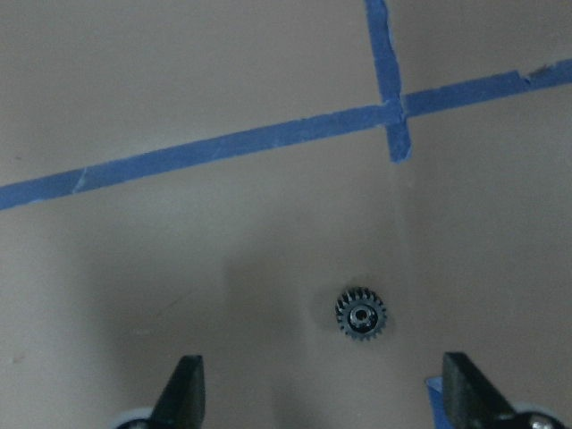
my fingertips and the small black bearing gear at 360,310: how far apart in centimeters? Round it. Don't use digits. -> four centimetres
